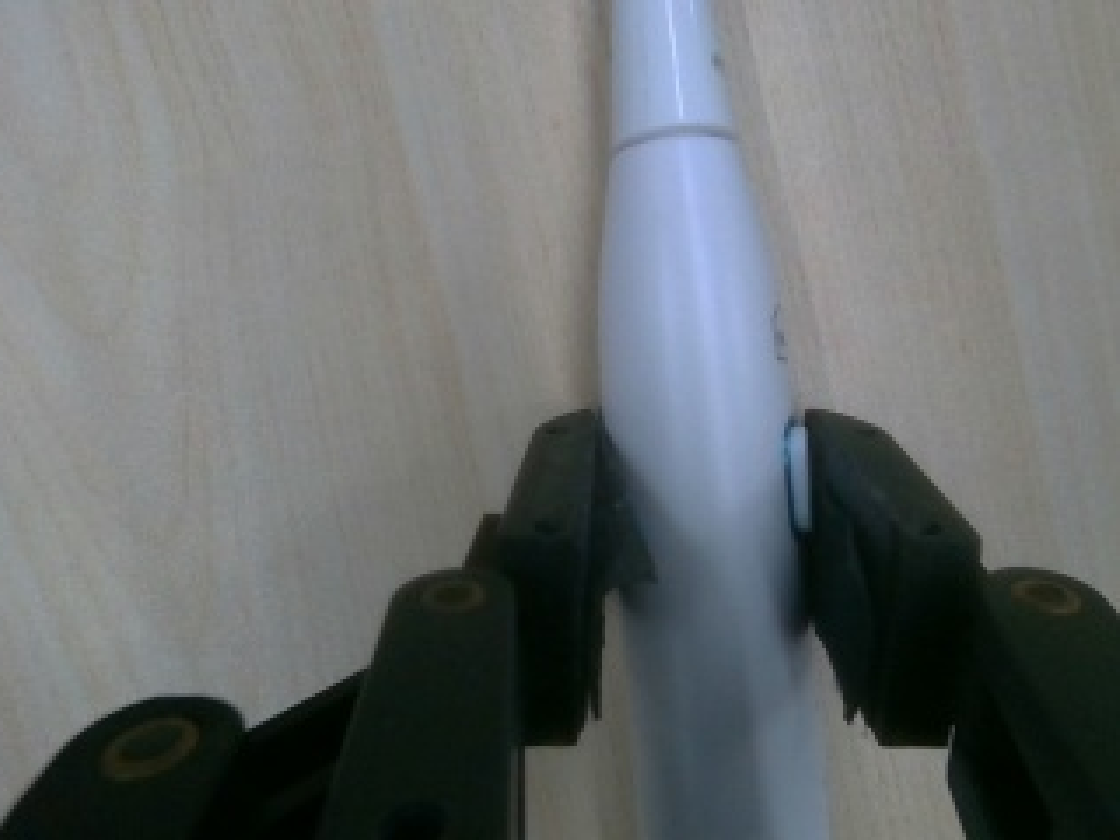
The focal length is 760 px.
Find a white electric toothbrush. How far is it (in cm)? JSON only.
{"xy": [698, 404], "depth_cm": 8.5}
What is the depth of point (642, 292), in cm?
8.6
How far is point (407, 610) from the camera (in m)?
0.065
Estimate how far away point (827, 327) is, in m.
0.113
